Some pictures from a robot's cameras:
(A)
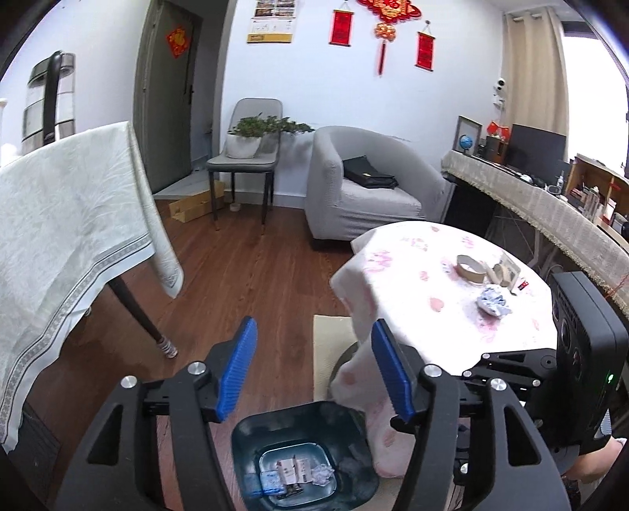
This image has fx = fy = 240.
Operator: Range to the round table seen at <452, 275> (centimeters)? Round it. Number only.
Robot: 35
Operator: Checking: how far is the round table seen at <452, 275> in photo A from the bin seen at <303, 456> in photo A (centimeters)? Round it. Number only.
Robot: 57
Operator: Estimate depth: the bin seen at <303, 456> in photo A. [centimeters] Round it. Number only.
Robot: 48
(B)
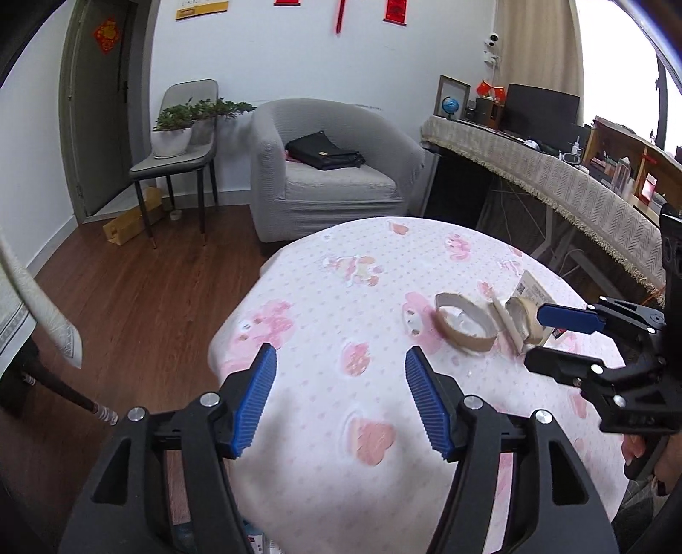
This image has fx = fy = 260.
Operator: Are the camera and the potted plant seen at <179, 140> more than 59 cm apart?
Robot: yes
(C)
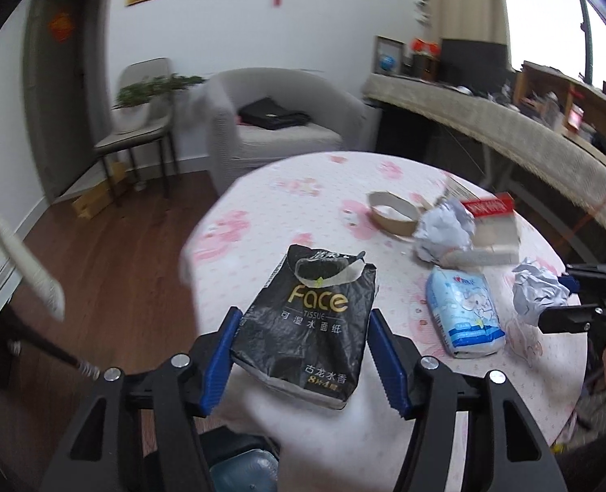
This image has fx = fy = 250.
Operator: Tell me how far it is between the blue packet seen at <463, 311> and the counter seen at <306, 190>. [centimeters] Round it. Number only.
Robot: 22
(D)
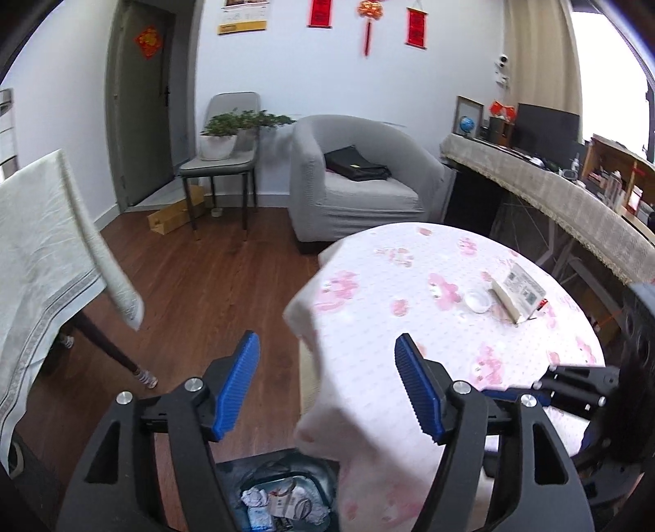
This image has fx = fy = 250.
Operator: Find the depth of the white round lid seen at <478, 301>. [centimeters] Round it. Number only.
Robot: 29
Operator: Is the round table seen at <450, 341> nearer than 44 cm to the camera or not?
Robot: yes
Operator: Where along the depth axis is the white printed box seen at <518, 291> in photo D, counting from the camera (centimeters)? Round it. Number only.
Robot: 28
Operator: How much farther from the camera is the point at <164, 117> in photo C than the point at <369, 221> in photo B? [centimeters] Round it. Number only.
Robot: 76
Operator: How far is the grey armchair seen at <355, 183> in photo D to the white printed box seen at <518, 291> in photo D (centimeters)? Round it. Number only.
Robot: 96
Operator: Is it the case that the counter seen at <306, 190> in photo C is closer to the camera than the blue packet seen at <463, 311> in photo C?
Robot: no
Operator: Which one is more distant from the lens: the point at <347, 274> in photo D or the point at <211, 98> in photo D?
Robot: point at <211, 98> in photo D
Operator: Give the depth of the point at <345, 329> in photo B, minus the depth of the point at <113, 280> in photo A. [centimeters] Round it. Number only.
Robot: -23
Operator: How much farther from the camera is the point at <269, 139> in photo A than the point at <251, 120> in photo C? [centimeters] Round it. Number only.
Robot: 27
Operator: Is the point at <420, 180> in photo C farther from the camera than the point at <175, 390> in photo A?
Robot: yes
